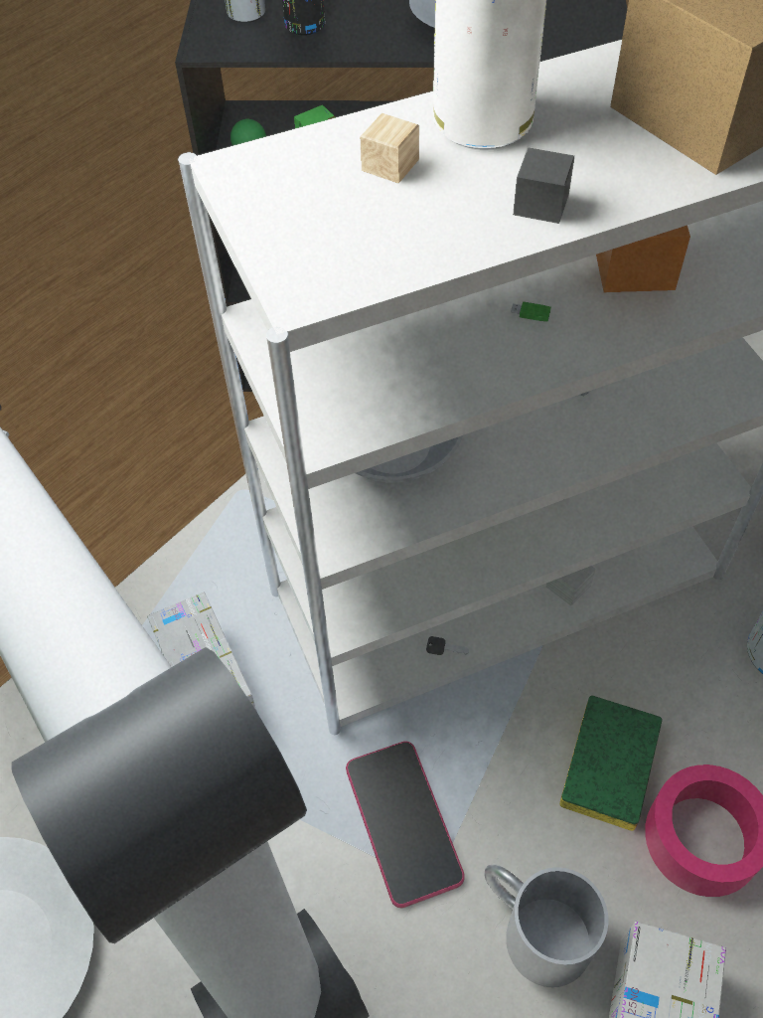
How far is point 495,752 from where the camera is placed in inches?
40.61

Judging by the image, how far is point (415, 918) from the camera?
944mm

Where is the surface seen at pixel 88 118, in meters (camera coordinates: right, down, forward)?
(-0.826, -1.100, 2.966)

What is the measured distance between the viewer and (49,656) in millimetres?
520

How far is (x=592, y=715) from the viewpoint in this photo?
40.35 inches

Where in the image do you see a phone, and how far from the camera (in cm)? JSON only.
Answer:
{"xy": [404, 824], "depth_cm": 98.4}

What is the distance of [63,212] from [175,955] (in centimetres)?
224.8

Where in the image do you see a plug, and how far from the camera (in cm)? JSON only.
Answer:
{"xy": [532, 311], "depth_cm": 77.8}

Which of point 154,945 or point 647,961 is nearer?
point 647,961

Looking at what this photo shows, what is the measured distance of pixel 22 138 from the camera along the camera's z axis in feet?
9.582

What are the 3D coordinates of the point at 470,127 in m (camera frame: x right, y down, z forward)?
(0.056, -0.241, 0.665)

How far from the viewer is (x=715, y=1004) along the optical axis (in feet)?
2.727

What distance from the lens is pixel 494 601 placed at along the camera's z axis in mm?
969

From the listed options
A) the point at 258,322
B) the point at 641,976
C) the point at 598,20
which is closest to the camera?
the point at 258,322

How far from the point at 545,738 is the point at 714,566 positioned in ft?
0.886

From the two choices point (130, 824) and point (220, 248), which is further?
point (220, 248)

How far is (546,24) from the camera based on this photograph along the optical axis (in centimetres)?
174.8

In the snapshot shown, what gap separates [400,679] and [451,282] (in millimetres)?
538

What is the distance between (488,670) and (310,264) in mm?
574
